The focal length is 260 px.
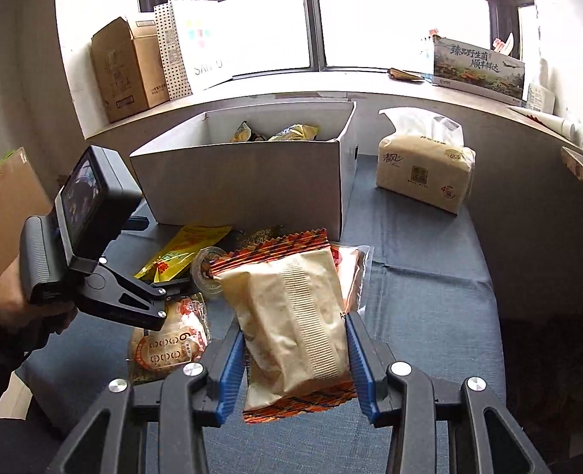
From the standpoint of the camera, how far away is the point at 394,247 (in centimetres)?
28.0

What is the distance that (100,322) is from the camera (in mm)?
237

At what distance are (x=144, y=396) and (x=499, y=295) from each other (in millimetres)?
833

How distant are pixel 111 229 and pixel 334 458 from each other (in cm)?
21.7

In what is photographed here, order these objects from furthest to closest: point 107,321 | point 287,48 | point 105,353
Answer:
1. point 287,48
2. point 107,321
3. point 105,353

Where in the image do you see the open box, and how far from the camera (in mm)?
(248, 180), 279 mm

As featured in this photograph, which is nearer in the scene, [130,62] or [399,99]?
[399,99]

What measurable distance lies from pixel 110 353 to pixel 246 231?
22.4 centimetres

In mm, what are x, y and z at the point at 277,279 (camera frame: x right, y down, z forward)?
(-6, 18, 109)

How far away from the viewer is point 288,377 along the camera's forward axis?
8.9 cm

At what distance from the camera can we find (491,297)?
20.8 centimetres

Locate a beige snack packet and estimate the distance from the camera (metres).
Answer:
(294, 323), 0.100 metres

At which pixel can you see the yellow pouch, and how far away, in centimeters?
(184, 248), 28.8 centimeters

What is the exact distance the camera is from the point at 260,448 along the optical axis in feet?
0.458

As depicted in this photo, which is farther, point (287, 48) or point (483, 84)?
point (287, 48)

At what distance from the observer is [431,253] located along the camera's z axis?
26.6cm

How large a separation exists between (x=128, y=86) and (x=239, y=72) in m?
0.500

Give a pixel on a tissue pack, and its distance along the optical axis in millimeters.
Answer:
(422, 171), 315 millimeters

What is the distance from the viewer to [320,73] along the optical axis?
79.8cm

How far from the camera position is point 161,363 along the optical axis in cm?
18.1

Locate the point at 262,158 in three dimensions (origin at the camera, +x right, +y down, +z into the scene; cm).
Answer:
(-3.0, -8.0, 25.5)
